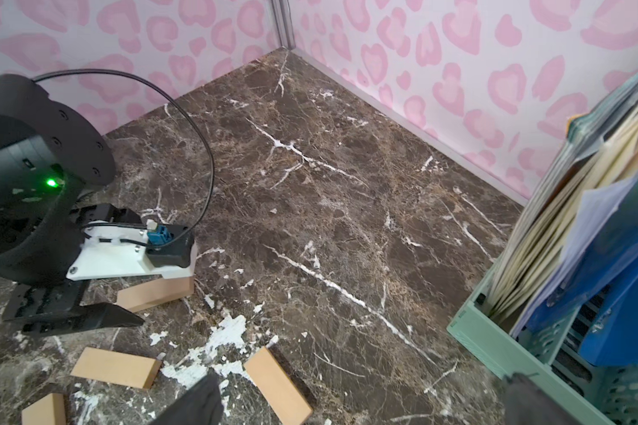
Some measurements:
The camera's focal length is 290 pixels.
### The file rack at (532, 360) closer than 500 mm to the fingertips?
yes

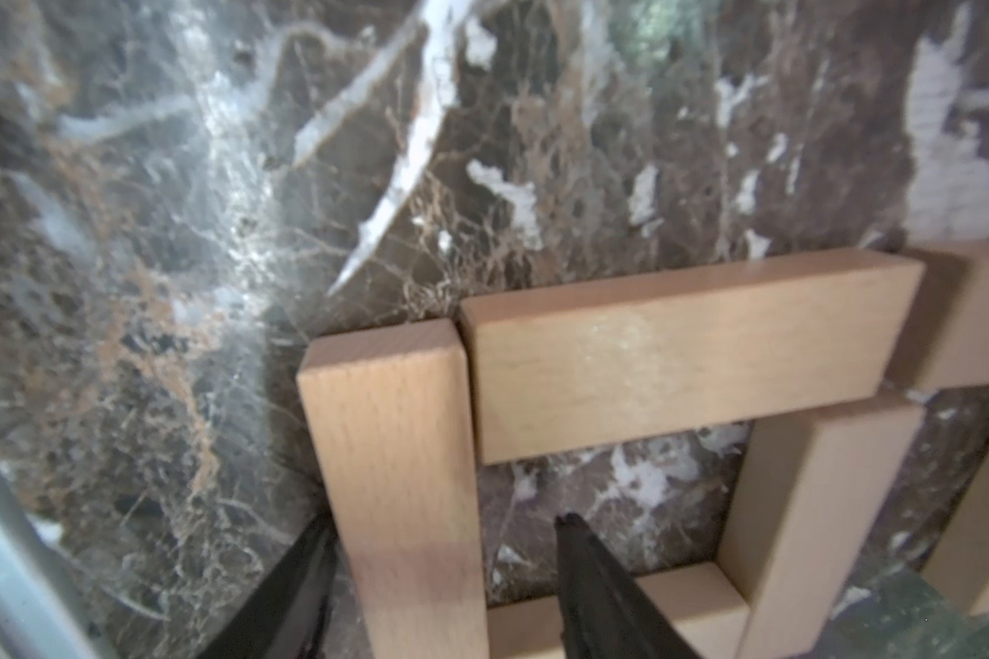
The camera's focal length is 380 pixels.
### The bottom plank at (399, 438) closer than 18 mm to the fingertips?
no

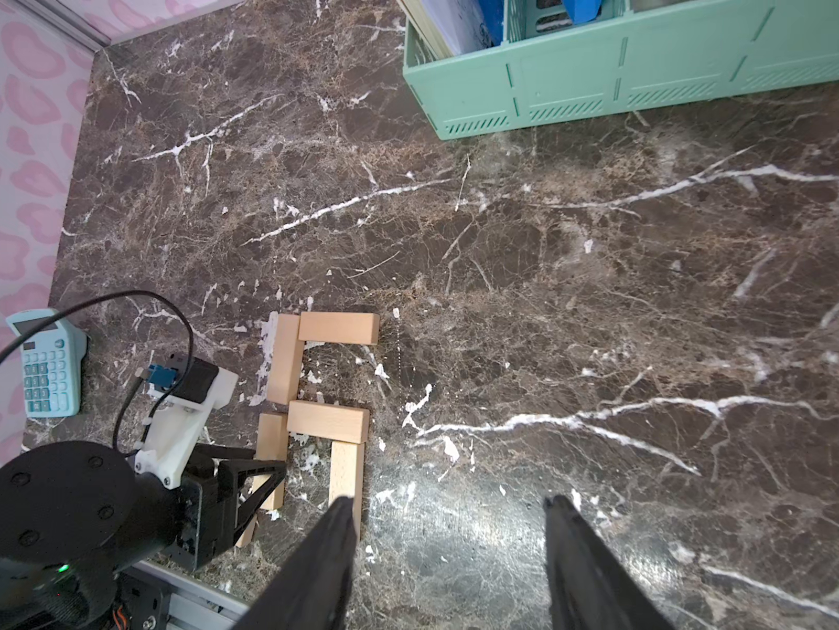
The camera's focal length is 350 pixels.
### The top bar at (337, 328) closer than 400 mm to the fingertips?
yes

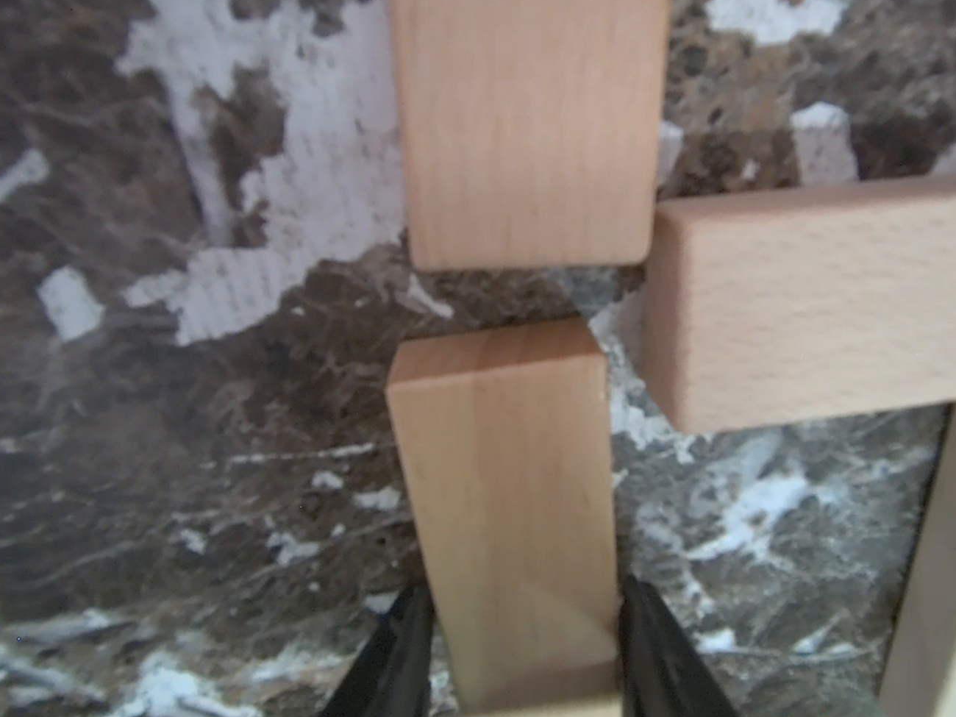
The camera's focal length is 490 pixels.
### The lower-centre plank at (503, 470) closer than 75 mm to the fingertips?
yes

